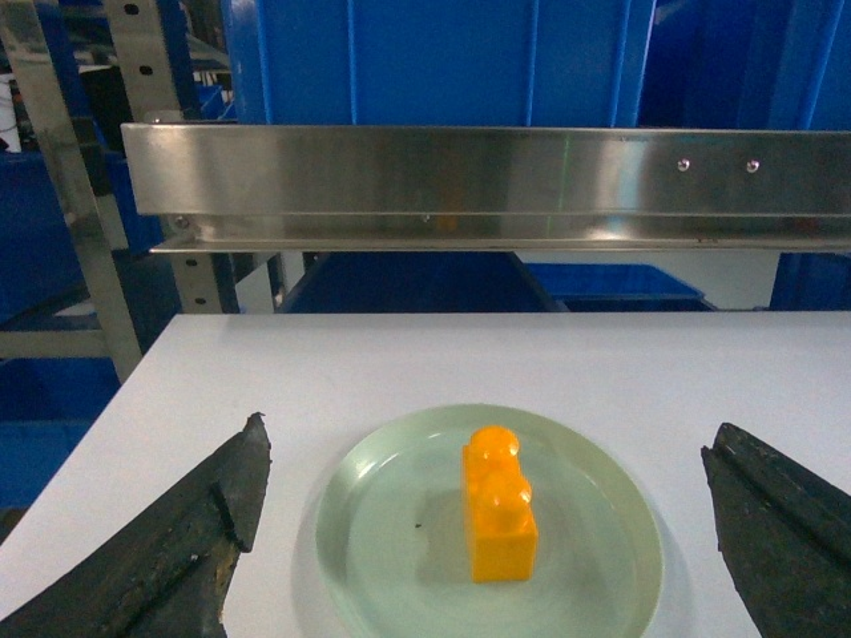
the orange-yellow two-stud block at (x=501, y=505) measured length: 79 mm
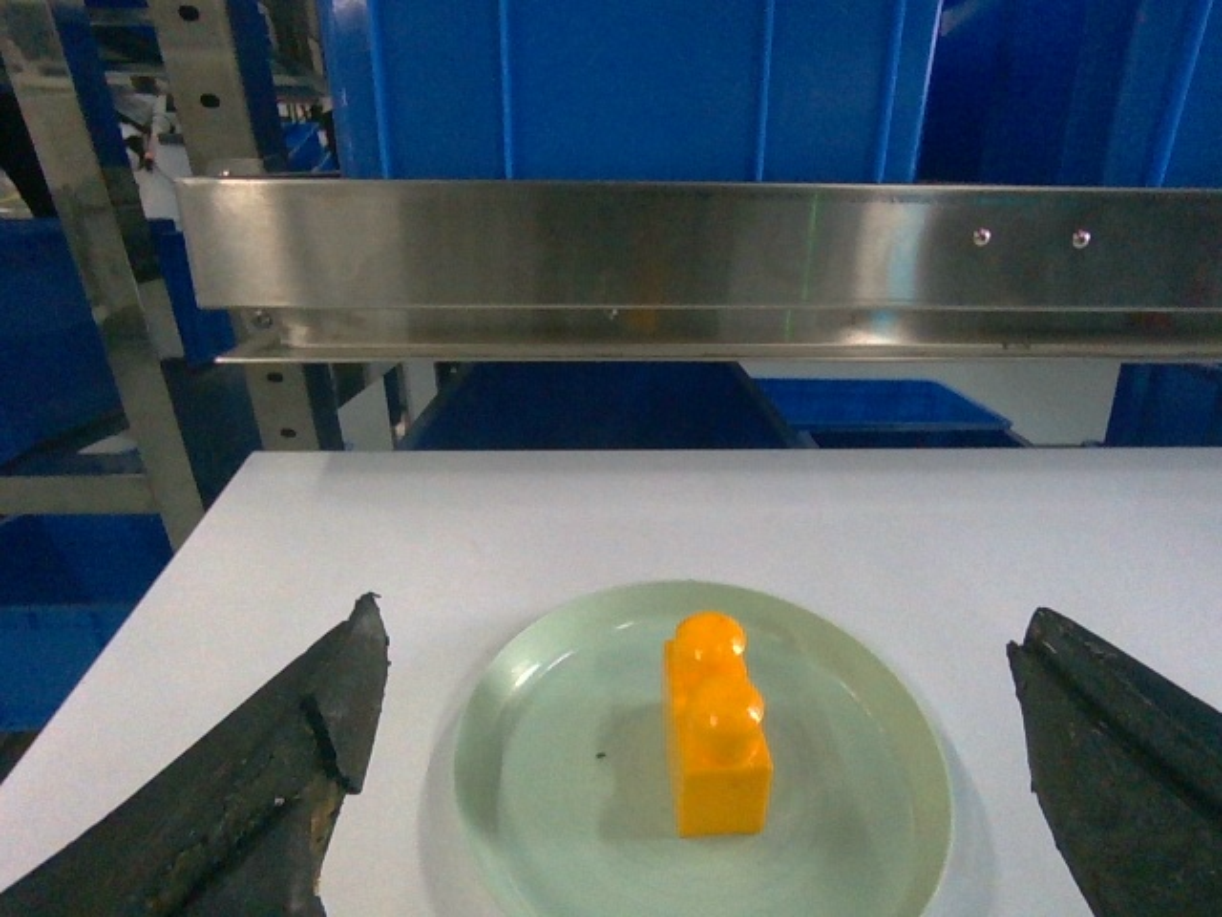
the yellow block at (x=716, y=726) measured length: 79 mm
